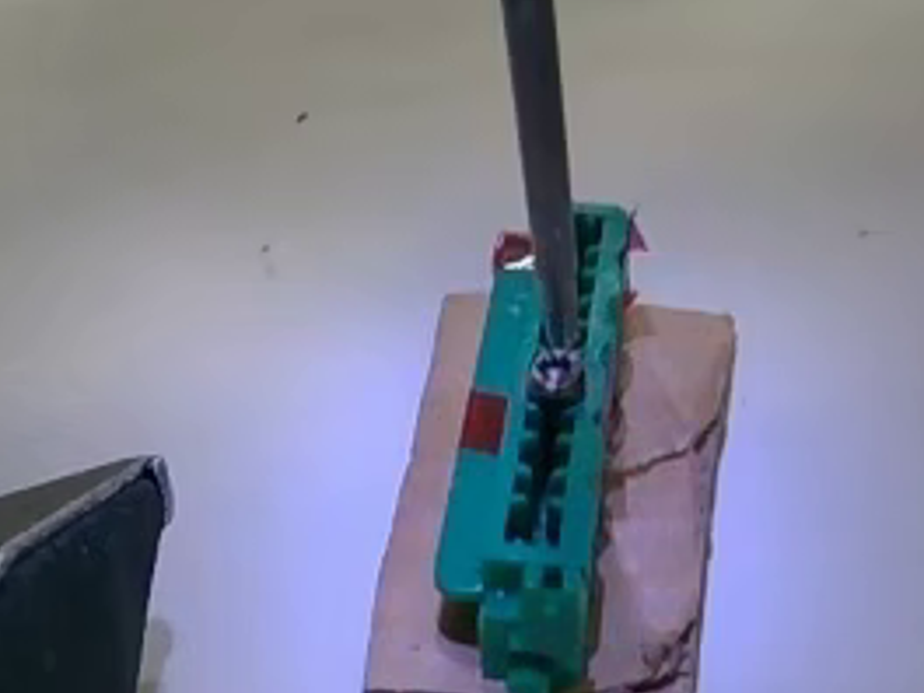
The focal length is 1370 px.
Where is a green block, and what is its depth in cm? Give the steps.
Position in the image: (519, 533)
Endpoints: (461, 447), (604, 461)
Size in the image = √((604 − 461)² + (461 − 447)²) = 144 px
Physical size ≈ 1.2 cm
Distance from the camera = focal length × physical size ÷ size in the image = 1370 × 1.2 ÷ 144 = 11.4 cm
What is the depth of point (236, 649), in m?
0.120
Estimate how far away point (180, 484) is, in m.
0.133
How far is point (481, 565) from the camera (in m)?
0.107
